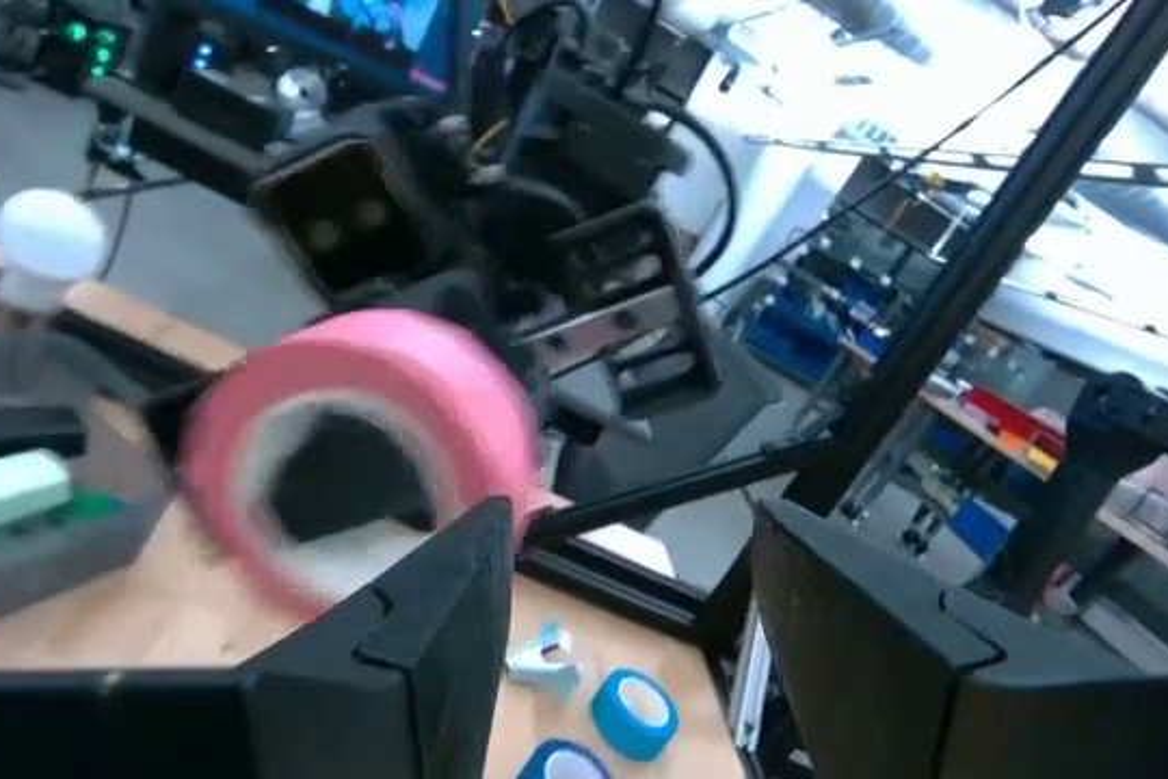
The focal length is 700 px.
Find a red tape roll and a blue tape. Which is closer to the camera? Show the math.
Red tape roll: pixel (388, 366), depth ≈ 11.8 cm
Blue tape: pixel (632, 704), depth ≈ 49.9 cm
Compare the depths: 11.8 < 49.9
Closer to the camera: red tape roll
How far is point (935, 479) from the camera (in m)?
4.357
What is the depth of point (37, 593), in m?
0.358
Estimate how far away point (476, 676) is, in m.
0.082
